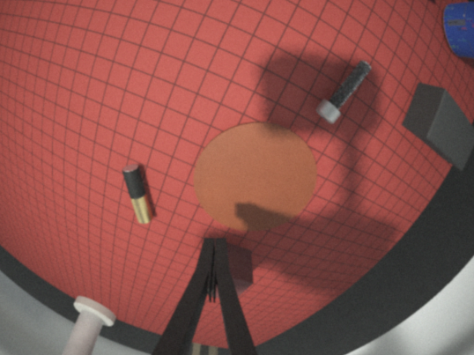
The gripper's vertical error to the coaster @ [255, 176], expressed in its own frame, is 17 mm up.
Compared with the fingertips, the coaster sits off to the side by 26 mm to the right.
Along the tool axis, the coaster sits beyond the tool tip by 53 mm.
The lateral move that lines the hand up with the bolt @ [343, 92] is 82 mm to the right.
